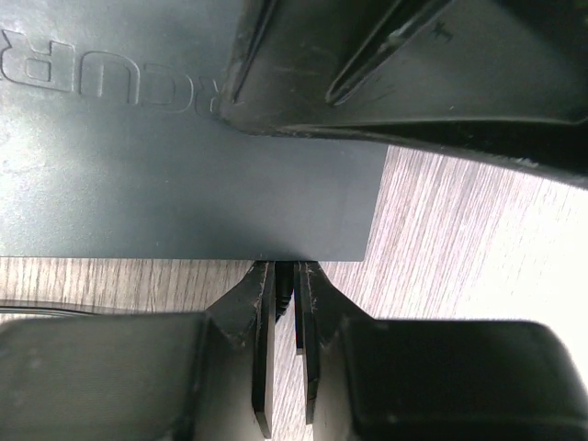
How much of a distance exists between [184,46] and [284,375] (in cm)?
14.6

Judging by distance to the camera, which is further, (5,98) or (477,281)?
(477,281)

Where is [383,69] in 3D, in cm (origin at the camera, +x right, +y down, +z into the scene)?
(1.6, -2.7, 6.5)

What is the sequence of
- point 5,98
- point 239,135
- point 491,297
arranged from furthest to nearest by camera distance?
1. point 491,297
2. point 239,135
3. point 5,98

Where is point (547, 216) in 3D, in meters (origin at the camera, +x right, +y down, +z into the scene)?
(0.163, -0.002, 0.231)

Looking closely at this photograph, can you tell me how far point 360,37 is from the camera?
6.1cm

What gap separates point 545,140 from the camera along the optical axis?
0.063m

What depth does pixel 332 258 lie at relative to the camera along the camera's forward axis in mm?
135

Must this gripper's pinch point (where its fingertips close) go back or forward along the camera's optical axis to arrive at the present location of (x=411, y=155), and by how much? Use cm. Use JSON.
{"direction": "forward", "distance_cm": 2.1}

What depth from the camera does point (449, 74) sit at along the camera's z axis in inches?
2.41

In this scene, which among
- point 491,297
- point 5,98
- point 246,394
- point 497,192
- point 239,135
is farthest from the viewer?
point 491,297

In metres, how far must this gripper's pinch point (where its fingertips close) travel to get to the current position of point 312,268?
0.027

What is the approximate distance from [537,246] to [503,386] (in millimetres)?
249

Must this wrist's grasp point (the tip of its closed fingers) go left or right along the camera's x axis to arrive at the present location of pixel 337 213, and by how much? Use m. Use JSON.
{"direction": "right", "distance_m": 0.018}

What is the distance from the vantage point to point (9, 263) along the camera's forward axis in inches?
4.46

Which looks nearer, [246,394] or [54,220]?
[246,394]

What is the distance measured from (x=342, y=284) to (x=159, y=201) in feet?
0.329

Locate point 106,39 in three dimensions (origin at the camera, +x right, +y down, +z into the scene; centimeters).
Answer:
(-4.7, -4.5, 8.9)

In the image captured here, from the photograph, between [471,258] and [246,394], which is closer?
[246,394]

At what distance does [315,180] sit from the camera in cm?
12.4

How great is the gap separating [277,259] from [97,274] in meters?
0.064

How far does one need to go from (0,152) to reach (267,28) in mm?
70

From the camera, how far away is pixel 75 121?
90mm

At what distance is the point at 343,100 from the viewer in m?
0.076

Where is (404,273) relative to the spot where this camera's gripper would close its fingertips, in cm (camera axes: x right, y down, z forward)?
(6.0, 1.0, 4.0)

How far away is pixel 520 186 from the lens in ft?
0.694
